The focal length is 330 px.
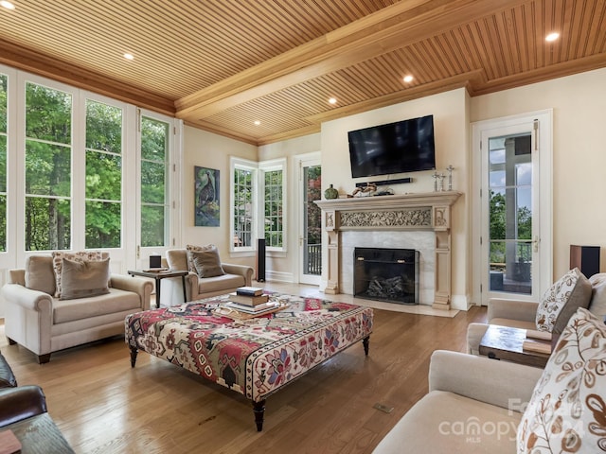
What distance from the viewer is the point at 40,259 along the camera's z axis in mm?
3186

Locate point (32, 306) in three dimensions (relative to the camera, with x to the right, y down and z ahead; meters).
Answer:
(-2.17, 0.64, 2.63)

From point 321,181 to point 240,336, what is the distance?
13.9 ft

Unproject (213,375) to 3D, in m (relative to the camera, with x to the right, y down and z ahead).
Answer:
(-0.53, 0.89, 1.96)

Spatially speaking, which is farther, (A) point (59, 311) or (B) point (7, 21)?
(B) point (7, 21)

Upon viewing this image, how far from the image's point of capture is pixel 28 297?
270 cm

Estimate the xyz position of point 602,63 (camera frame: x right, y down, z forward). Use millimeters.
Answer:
(3522, -1920, 3865)

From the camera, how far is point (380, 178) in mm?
5211

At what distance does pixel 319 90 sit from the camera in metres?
4.78

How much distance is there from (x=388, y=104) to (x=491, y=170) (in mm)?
1793

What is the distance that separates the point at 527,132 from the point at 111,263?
6.08m

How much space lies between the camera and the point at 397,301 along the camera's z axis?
491 centimetres

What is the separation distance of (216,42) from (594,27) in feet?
12.9

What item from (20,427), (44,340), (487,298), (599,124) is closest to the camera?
(20,427)

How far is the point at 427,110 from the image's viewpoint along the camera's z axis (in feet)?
15.6

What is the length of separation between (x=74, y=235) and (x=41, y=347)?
224 centimetres

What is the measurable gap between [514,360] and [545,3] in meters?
3.27

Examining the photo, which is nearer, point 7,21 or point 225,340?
point 225,340

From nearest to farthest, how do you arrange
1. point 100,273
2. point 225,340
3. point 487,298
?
point 225,340, point 100,273, point 487,298

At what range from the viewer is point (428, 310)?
4426mm

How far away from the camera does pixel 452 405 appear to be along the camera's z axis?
1226 mm

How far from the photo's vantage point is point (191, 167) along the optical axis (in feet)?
19.7

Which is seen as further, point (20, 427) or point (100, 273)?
point (100, 273)
